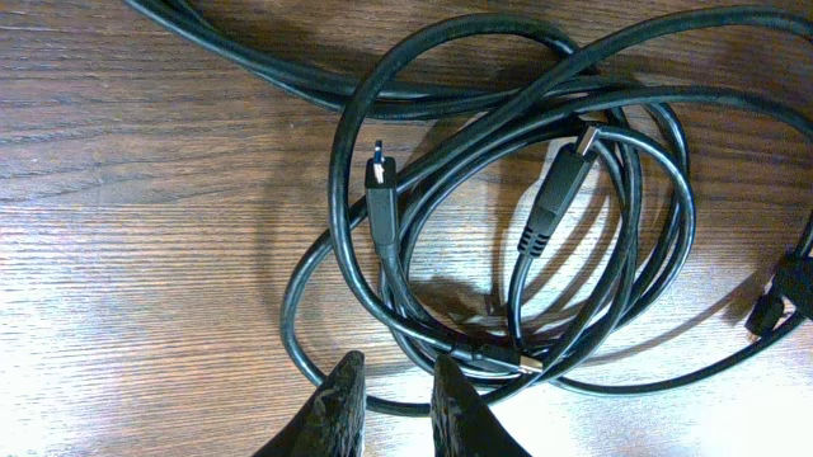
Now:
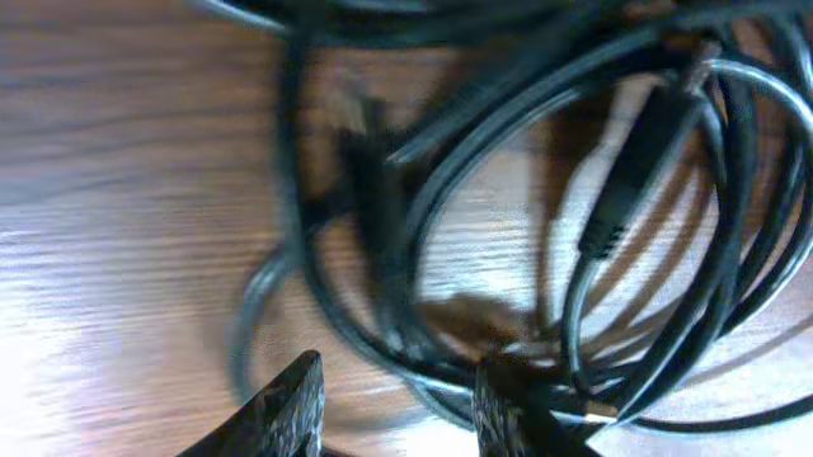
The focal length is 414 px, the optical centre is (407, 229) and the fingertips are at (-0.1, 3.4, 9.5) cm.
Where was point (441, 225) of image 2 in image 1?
[424, 228]
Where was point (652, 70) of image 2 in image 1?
[567, 135]
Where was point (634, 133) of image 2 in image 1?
[548, 176]
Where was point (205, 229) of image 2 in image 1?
[271, 223]
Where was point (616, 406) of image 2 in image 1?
[543, 363]
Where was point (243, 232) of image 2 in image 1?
[294, 227]
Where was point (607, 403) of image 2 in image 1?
[537, 360]
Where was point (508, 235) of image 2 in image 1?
[472, 237]
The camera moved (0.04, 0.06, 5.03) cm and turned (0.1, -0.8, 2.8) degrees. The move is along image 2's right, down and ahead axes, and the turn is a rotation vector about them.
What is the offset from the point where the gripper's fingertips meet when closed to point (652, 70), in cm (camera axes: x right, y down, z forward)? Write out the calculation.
Match in image 1: (567, 135)
Lens distortion: small
Corrected for the turn = (567, 135) rotated by (-0.1, 0.8, -2.8) degrees = (569, 127)
Parallax in x = 569 - 652 = -83 px
Pixels from centre = 569 - 407 = 162 px
Depth = (focal length · move right - pixels from centre · move ahead) / parallax = (414 · 0.04 - 162 · 5.03) / (-83) = (16.56 - 814.86) / (-83) = -798.3 / (-83) = 9.6 cm
Right of the camera = (x - centre x) · depth / focal length = (652 - 407) · 9.6 / 414 = 5.7 cm
Down from the camera = (y - centre y) · depth / focal length = (70 - 229) · 9.6 / 414 = -3.7 cm
From the fingertips = (right, down, depth) - fingertips = (5.7, -3.7, 9.6) - (-0.1, 3.4, 9.5) = (5.8, -7.1, 0.1) cm
Between the fingers? no
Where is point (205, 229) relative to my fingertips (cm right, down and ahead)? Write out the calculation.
Match in image 1: (271, 223)
Lens distortion: small
Corrected for the turn = (271, 223) rotated by (-0.1, 0.8, -2.8) degrees = (277, 230)
Parallax in x = 277 - 205 = 72 px
Pixels from centre = 277 - 407 = -130 px
Depth = (focal length · move right - pixels from centre · move ahead) / parallax = (414 · 0.04 - (-130) · 5.03) / 72 = (16.56 - (-653.9)) / 72 = 670.46 / 72 = 9.3 cm
Right of the camera = (x - centre x) · depth / focal length = (205 - 407) · 9.3 / 414 = -4.5 cm
Down from the camera = (y - centre y) · depth / focal length = (229 - 229) · 9.3 / 414 = 0.0 cm
From the fingertips = (right, down, depth) - fingertips = (-4.5, 0.0, 9.3) - (-0.1, 3.4, 9.5) = (-4.4, -3.4, -0.2) cm
Between the fingers? no
